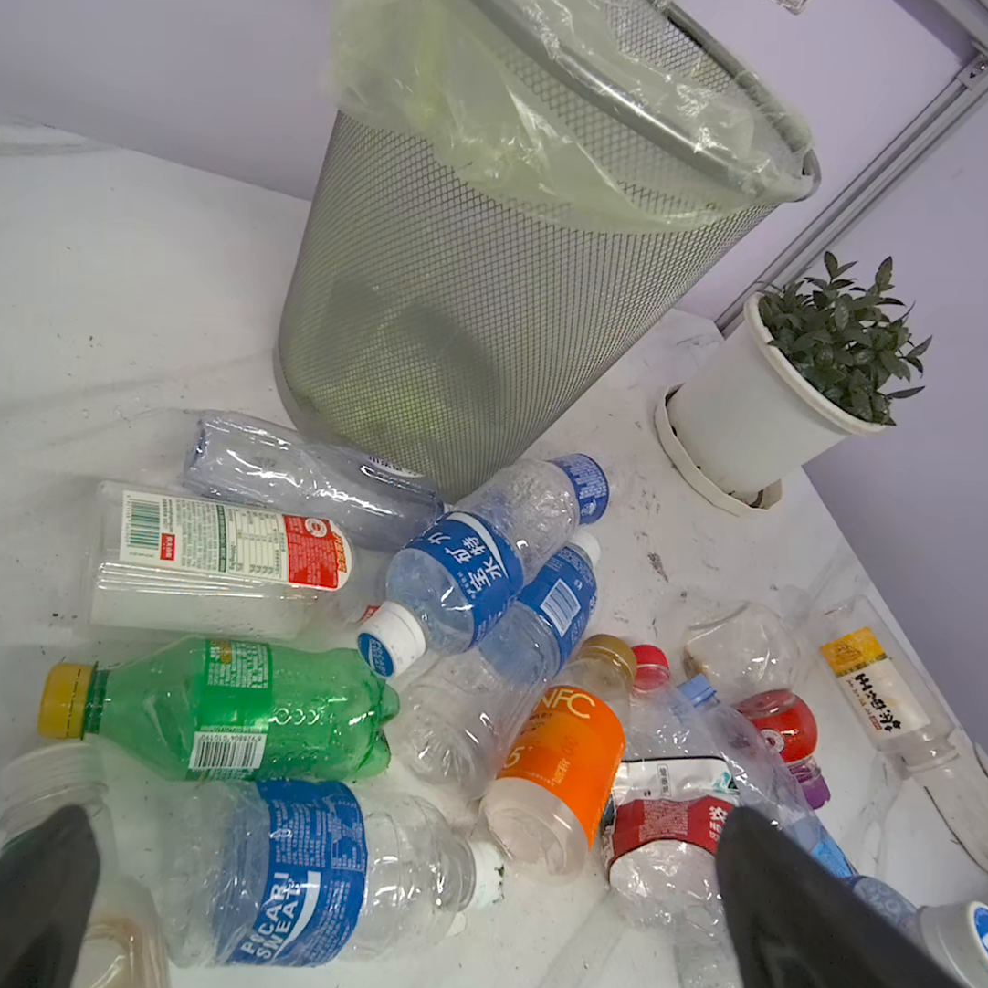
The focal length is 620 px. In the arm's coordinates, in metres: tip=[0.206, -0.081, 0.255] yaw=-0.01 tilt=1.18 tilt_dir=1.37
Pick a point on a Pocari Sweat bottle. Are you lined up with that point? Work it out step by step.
Pocari Sweat bottle: pixel (301, 874)
Spot straight below the gripper: (188, 952)
Gap right in the picture ≈ 0.038 m
Gap up in the picture ≈ 0.024 m
Picture right, in the arm's axes = (cos(yaw), sin(yaw)) = (cos(-0.01), sin(-0.01)) = (1.000, -0.010)
Picture up, in the arm's axes = (-sin(yaw), cos(yaw)) = (0.010, 1.000)
Move = gap right × picture right + gap up × picture up = 0.038 × (1.000, -0.010) + 0.024 × (0.010, 1.000) = (0.038, 0.024) m
Target = tip + move = (0.206, -0.081) + (0.038, 0.024) = (0.244, -0.057) m
Length of the move = √(0.038² + 0.024²) = 0.045 m
Lined up (within 0.02 m)? 0.045 ≥ 0.02, so no
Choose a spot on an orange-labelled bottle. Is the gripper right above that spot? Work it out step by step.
Orange-labelled bottle: pixel (562, 759)
Spot straight below the gripper: (188, 952)
Gap right in the picture ≈ 0.176 m
Gap up in the picture ≈ 0.083 m
Picture right, in the arm's axes = (cos(yaw), sin(yaw)) = (cos(-0.01), sin(-0.01)) = (1.000, -0.010)
Picture up, in the arm's axes = (-sin(yaw), cos(yaw)) = (0.010, 1.000)
Move = gap right × picture right + gap up × picture up = 0.176 × (1.000, -0.010) + 0.083 × (0.010, 1.000) = (0.177, 0.081) m
Target = tip + move = (0.206, -0.081) + (0.177, 0.081) = (0.383, 0.000) m
Length of the move = √(0.177² + 0.081²) = 0.195 m
Lined up (within 0.02 m)? 0.195 ≥ 0.02, so no
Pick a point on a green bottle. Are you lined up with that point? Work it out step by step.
Green bottle: pixel (236, 707)
Spot straight below the gripper: (188, 952)
Gap right in the picture ≈ 0.001 m
Gap up in the picture ≈ 0.084 m
Picture right, in the arm's axes = (cos(yaw), sin(yaw)) = (cos(-0.01), sin(-0.01)) = (1.000, -0.010)
Picture up, in the arm's axes = (-sin(yaw), cos(yaw)) = (0.010, 1.000)
Move = gap right × picture right + gap up × picture up = 0.001 × (1.000, -0.010) + 0.084 × (0.010, 1.000) = (0.002, 0.084) m
Target = tip + move = (0.206, -0.081) + (0.002, 0.084) = (0.208, 0.003) m
Length of the move = √(0.002² + 0.084²) = 0.084 m
Lined up (within 0.02 m)? 0.084 ≥ 0.02, so no
